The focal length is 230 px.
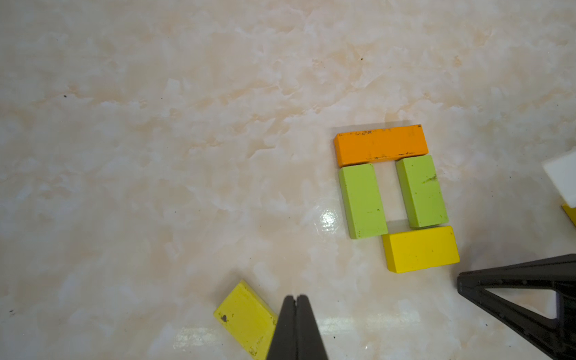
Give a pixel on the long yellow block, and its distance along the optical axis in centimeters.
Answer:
(245, 320), 17.4 centimeters

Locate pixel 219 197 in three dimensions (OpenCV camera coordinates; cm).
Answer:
(-6.0, 1.5, 20.6)

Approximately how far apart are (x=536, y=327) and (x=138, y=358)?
0.29 m

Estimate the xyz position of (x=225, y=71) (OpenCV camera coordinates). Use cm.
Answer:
(-6.2, -10.1, 23.2)

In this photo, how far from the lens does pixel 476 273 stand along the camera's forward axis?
0.607ft

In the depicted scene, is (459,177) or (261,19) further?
(261,19)

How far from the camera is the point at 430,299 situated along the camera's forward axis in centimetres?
20.1

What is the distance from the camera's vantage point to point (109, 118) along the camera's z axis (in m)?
0.21

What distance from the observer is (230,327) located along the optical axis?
17.3 cm

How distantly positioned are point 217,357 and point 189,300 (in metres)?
0.04

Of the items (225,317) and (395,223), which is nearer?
(225,317)

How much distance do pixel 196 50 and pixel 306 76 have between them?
11.2 cm

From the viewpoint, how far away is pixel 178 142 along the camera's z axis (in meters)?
0.21

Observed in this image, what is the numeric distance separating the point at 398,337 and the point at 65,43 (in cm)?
39.2

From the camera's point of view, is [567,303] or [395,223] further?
[395,223]

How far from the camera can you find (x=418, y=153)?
0.21 m

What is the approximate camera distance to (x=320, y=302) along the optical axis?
0.19m

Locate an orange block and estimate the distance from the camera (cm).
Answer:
[381, 146], 21.2 cm

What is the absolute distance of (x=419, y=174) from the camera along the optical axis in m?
0.21
